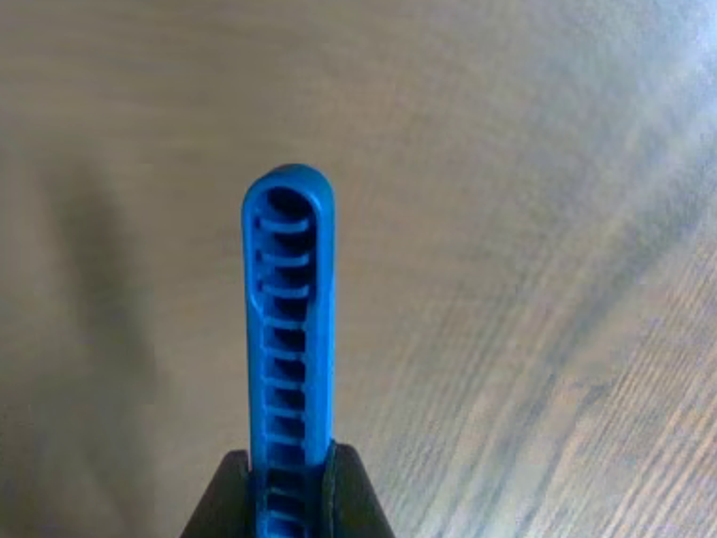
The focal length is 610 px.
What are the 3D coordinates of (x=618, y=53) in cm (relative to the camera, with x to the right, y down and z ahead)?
(5.4, -4.5, 13.6)

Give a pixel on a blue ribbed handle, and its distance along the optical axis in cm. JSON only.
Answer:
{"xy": [290, 337], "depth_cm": 8.1}

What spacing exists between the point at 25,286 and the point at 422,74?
0.368ft

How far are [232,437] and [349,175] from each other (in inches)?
3.02

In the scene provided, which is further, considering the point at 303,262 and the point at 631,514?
the point at 631,514

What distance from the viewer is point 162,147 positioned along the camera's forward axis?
0.458ft

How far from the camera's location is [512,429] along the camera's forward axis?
0.161 metres

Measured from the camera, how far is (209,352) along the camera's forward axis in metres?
0.155

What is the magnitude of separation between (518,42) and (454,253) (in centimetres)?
4.8

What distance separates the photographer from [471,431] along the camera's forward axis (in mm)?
162

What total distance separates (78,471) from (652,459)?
0.500 ft

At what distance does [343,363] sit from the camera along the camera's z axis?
0.512 ft

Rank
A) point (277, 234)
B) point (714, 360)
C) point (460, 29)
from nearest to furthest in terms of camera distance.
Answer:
point (277, 234) < point (460, 29) < point (714, 360)

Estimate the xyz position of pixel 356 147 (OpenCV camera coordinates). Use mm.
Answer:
(-1, -28, 140)

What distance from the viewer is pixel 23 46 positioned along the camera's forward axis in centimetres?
13.2

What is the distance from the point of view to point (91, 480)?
0.546 feet

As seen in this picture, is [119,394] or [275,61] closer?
[275,61]

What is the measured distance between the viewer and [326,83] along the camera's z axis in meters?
0.136
